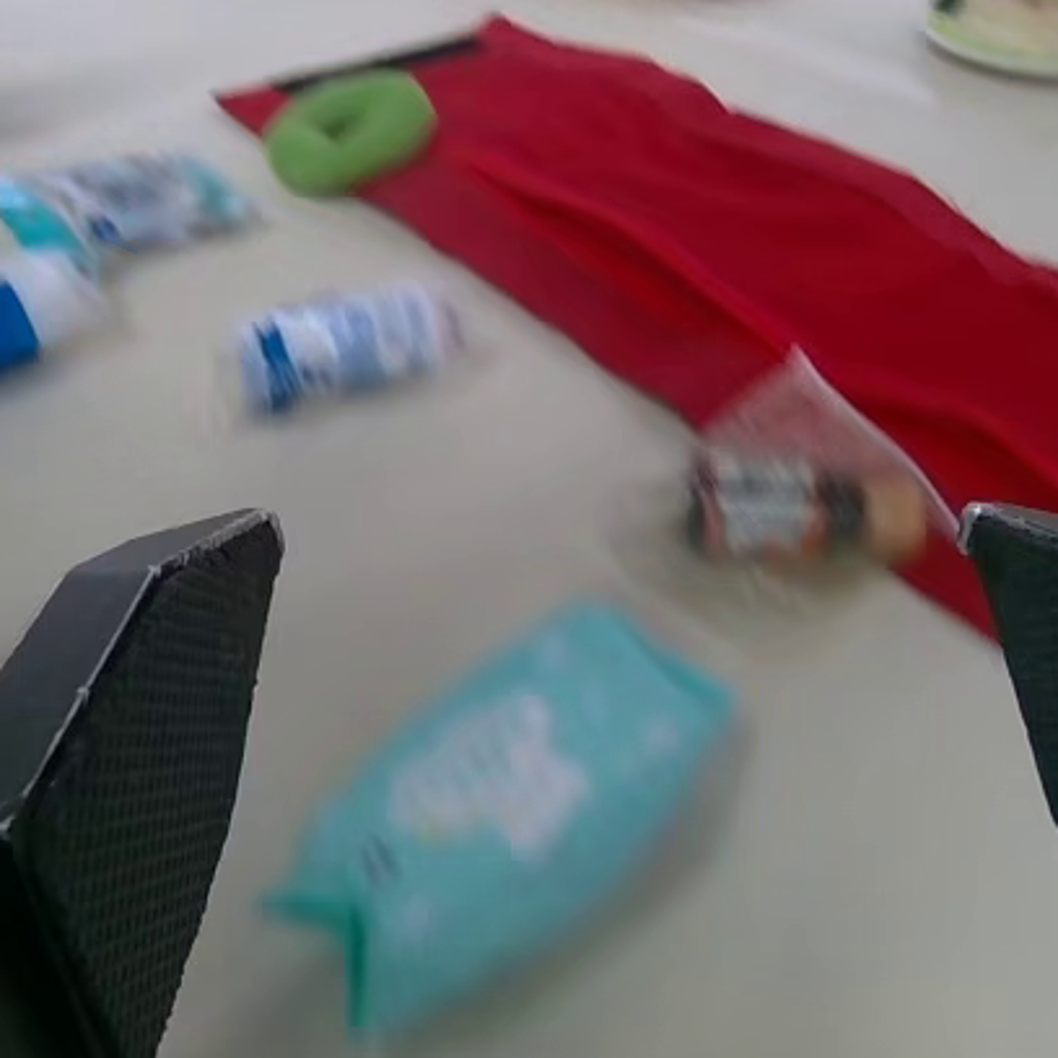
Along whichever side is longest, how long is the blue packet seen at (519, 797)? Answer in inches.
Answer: 3.6 inches, roughly.
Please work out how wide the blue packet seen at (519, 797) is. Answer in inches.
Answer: Best guess: 2.0 inches.
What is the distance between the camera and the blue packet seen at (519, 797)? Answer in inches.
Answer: 7.6 inches, roughly.
